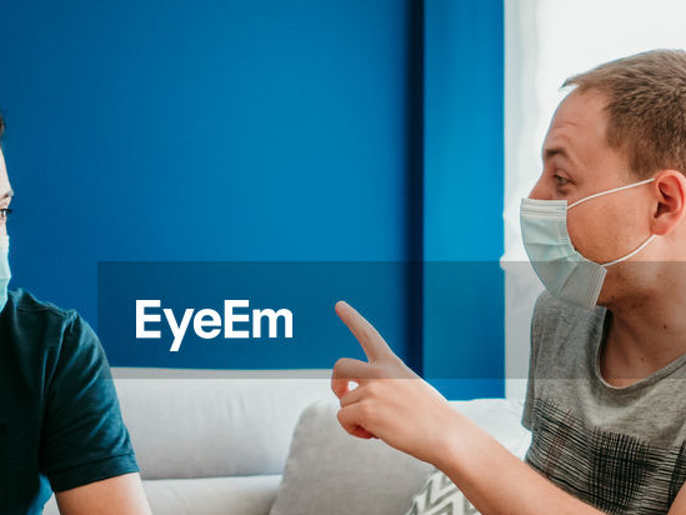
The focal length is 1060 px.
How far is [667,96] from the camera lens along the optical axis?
1.21 meters

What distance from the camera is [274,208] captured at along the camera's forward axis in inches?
113

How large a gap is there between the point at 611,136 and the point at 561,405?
0.32 m

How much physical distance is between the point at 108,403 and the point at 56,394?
68 millimetres

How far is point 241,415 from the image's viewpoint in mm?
2258

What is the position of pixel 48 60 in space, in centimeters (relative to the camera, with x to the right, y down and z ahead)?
(-71, -47, 259)

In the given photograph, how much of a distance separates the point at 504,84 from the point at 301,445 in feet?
5.13

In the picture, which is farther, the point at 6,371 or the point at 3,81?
the point at 3,81

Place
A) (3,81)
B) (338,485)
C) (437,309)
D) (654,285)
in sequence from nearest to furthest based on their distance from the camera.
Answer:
(654,285) → (338,485) → (3,81) → (437,309)

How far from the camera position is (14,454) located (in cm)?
133

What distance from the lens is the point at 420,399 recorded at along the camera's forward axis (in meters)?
1.00

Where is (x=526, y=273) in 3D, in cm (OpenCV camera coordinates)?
(52, 5, 302)

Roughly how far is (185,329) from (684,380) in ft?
5.88

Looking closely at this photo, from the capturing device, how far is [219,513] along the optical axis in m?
2.04

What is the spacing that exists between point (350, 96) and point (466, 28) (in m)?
0.43

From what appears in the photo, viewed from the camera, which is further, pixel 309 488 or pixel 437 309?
pixel 437 309

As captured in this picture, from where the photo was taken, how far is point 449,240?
10.1 ft

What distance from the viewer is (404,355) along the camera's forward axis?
122 inches

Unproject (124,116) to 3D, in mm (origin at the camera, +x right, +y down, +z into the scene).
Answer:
(-548, -350, 2675)

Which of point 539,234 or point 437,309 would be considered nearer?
point 539,234

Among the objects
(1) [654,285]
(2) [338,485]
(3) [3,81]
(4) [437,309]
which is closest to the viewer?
(1) [654,285]

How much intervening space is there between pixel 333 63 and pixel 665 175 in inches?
75.3

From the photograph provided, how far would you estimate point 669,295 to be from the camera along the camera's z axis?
3.87 feet
